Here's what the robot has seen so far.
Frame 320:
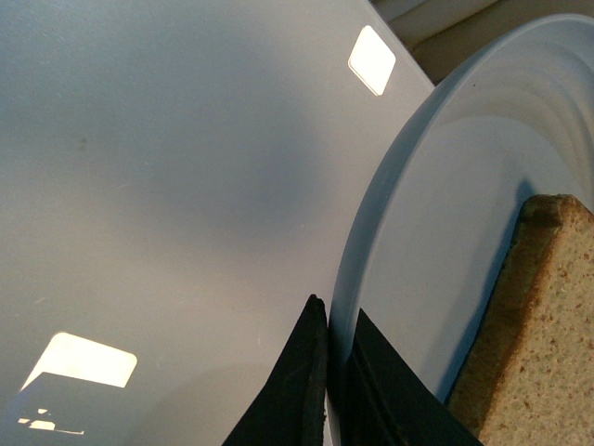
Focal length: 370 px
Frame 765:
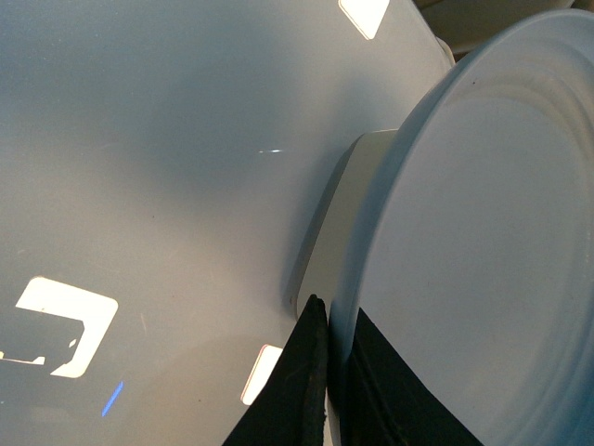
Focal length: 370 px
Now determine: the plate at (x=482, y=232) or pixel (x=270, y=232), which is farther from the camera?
pixel (x=270, y=232)

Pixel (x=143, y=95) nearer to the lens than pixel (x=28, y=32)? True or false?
false

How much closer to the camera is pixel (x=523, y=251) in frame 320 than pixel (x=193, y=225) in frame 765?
199 millimetres

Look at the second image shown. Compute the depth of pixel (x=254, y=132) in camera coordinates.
373 millimetres

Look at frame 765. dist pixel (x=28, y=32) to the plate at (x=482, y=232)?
315 millimetres

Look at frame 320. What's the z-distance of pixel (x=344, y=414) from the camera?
82 millimetres

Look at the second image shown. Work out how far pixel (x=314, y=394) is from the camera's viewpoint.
67 millimetres

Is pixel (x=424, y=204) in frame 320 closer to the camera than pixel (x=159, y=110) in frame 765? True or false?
true

